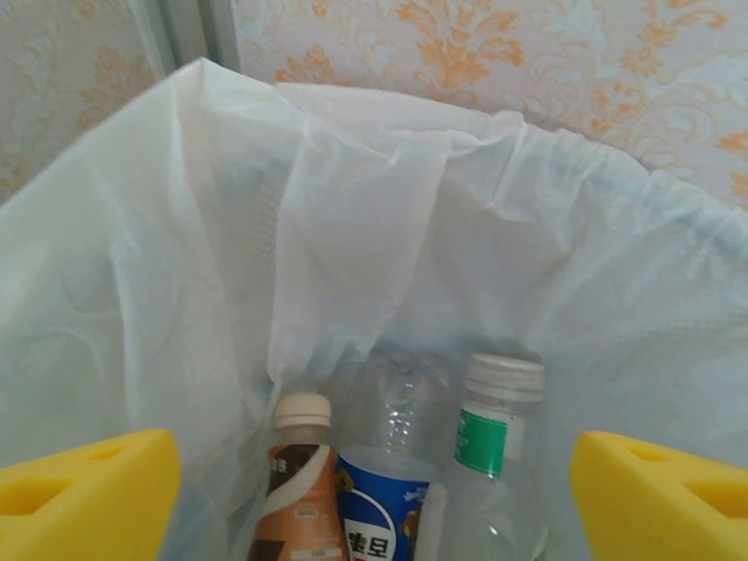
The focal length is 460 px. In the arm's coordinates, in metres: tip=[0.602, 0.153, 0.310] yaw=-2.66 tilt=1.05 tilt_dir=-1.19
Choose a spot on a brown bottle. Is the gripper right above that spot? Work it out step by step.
Brown bottle: pixel (295, 485)
Spot straight below the gripper: (329, 530)
Error right in the picture ≈ -0.019 m
Error up in the picture ≈ 0.020 m
Picture right, in the arm's axes = (cos(yaw), sin(yaw)) = (cos(-2.66), sin(-2.66)) = (-0.886, -0.463)
Picture up, in the arm's axes = (-sin(yaw), cos(yaw)) = (0.463, -0.886)
Move = error right × picture right + error up × picture up = -0.019 × (-0.886, -0.463) + 0.020 × (0.463, -0.886) = (0.026, -0.009) m
Goal = tip + move = (0.602, 0.153) + (0.026, -0.009) = (0.628, 0.144) m
Distance to move = √(0.026² + (-0.009)²) = 0.028 m
Lined up (within 0.02 m)? 0.028 ≥ 0.02, so no
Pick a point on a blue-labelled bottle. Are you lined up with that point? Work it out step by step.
Blue-labelled bottle: pixel (386, 511)
Spot straight below the gripper: (329, 530)
Error right in the picture ≈ 0.032 m
Error up in the picture ≈ 0.011 m
Picture right, in the arm's axes = (cos(yaw), sin(yaw)) = (cos(-2.66), sin(-2.66)) = (-0.886, -0.463)
Picture up, in the arm's axes = (-sin(yaw), cos(yaw)) = (0.463, -0.886)
Move = error right × picture right + error up × picture up = 0.032 × (-0.886, -0.463) + 0.011 × (0.463, -0.886) = (-0.023, -0.025) m
Goal = tip + move = (0.602, 0.153) + (-0.023, -0.025) = (0.579, 0.128) m
Distance to move = √((-0.023)² + (-0.025)²) = 0.034 m
Lined up (within 0.02 m)? 0.034 ≥ 0.02, so no
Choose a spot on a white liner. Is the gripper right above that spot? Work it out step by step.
White liner: pixel (351, 222)
Spot straight below the gripper: (329, 530)
Error right in the picture ≈ -0.003 m
Error up in the picture ≈ 0.086 m
Picture right, in the arm's axes = (cos(yaw), sin(yaw)) = (cos(-2.66), sin(-2.66)) = (-0.886, -0.463)
Picture up, in the arm's axes = (-sin(yaw), cos(yaw)) = (0.463, -0.886)
Move = error right × picture right + error up × picture up = -0.003 × (-0.886, -0.463) + 0.086 × (0.463, -0.886) = (0.042, -0.075) m
Goal = tip + move = (0.602, 0.153) + (0.042, -0.075) = (0.644, 0.078) m
Distance to move = √(0.042² + (-0.075)²) = 0.086 m
Lined up (within 0.02 m)? 0.086 ≥ 0.02, so no
